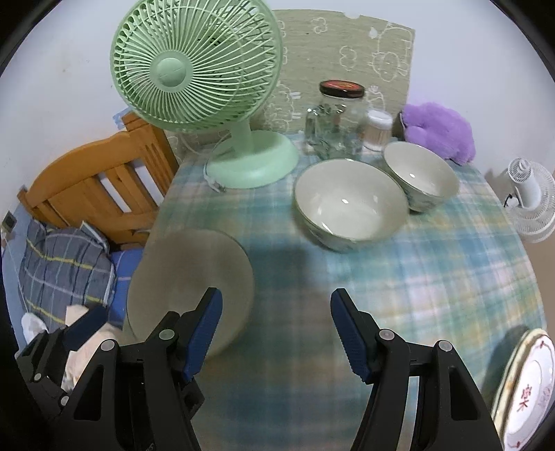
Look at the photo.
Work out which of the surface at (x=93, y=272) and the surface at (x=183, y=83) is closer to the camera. surface at (x=183, y=83)
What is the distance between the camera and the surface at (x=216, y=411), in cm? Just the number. 15.3
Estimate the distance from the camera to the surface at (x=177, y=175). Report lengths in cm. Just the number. 37.6
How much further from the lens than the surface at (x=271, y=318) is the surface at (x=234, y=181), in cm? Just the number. 11.8
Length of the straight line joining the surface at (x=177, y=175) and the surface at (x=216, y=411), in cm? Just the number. 39.3
